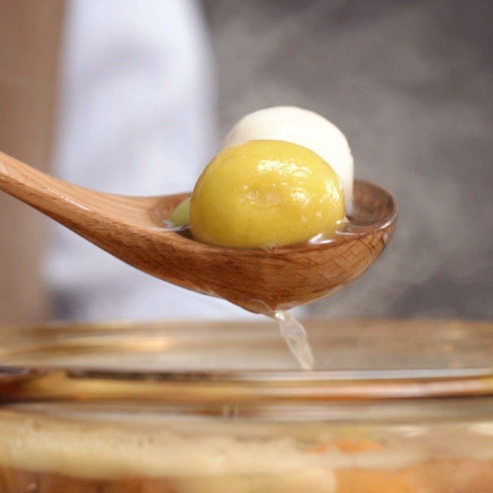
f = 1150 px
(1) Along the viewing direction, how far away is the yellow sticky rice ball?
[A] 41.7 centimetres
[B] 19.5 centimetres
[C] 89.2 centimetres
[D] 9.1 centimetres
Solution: [B]
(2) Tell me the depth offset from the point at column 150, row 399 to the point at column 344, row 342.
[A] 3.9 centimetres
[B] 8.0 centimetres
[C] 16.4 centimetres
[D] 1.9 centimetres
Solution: [B]
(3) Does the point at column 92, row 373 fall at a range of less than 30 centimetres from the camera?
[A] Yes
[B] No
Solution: [A]
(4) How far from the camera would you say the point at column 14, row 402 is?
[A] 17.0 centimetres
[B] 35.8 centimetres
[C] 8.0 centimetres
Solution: [A]
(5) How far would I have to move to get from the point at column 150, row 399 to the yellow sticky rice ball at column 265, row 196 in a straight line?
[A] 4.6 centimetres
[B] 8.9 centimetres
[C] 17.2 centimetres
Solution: [A]
